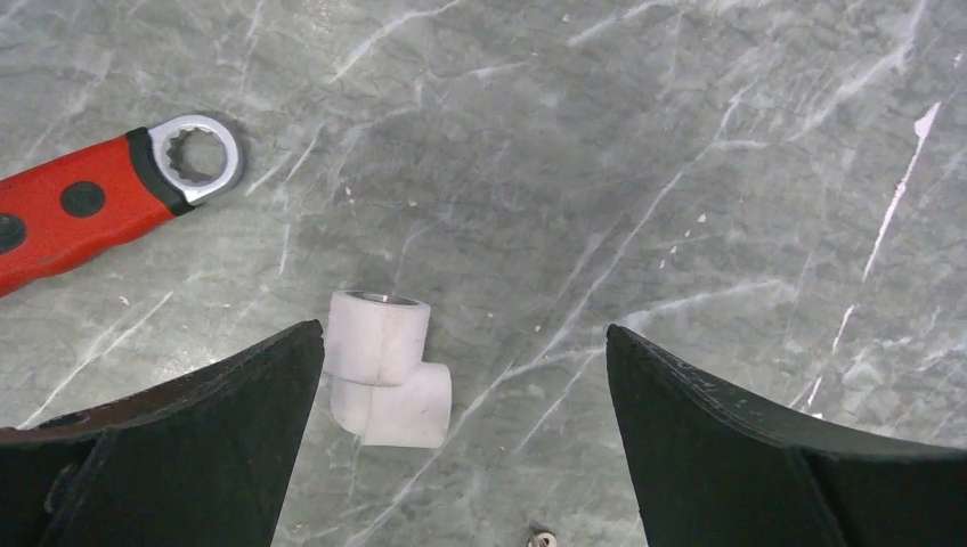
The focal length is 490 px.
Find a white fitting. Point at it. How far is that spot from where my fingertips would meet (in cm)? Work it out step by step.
Where the fingertips would meet: at (462, 334), depth ≈ 14.9 cm
White fitting: at (397, 416), depth ≈ 18.1 cm
Ahead = object depth - fingertip depth = 18.1 - 14.9 = 3.2 cm
Right of the fingertips ≈ -2.5 cm
Down from the fingertips ≈ 3.4 cm
Distance = sqrt(ahead^2 + right^2 + down^2) = sqrt(3.2^2 + (-2.5)^2 + 3.4^2) = 5.3 cm
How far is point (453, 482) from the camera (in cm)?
22.4
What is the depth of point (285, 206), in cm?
19.9
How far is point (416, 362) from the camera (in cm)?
18.7
